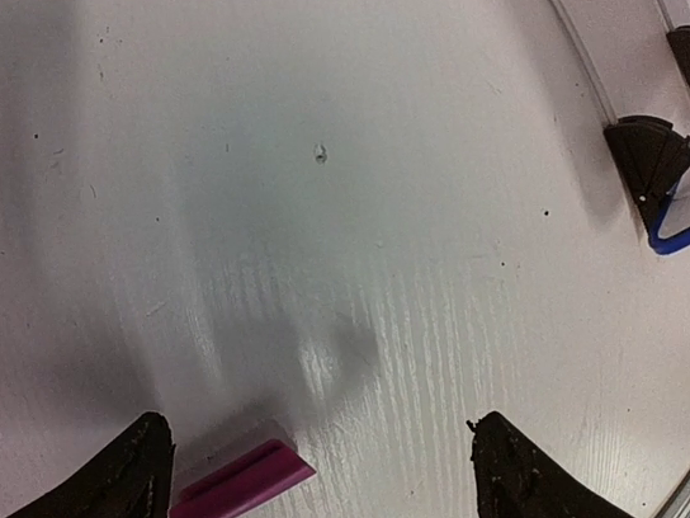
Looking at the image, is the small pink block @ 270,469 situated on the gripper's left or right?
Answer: left
